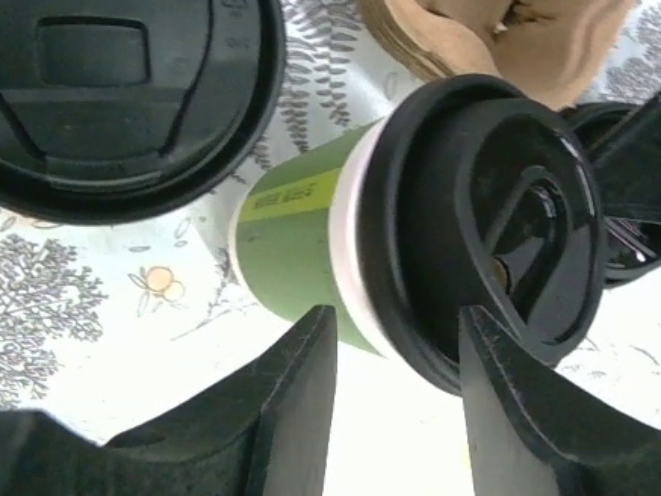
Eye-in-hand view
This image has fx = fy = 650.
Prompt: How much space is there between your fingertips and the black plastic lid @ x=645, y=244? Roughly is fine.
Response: 19 centimeters

